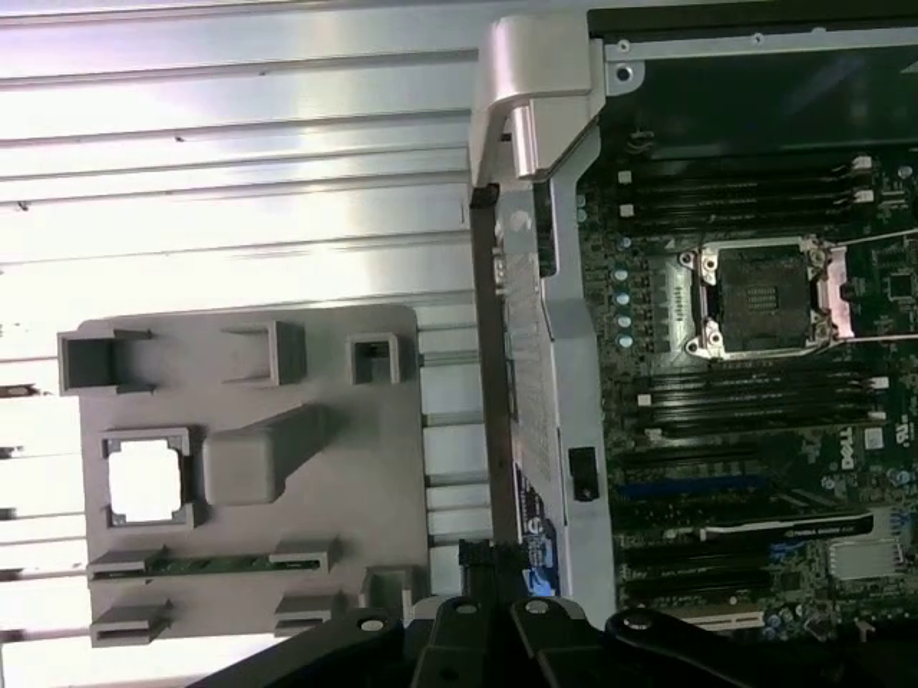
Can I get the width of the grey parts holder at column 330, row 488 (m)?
0.217 m, roughly.
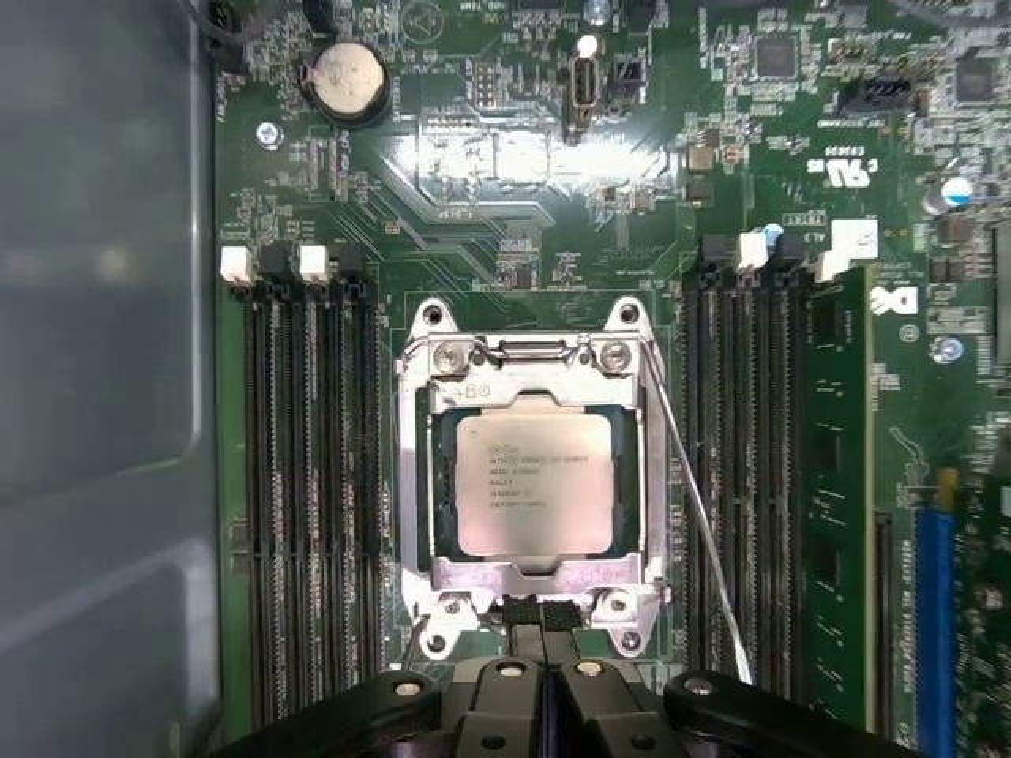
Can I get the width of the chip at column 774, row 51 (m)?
0.012 m, roughly.
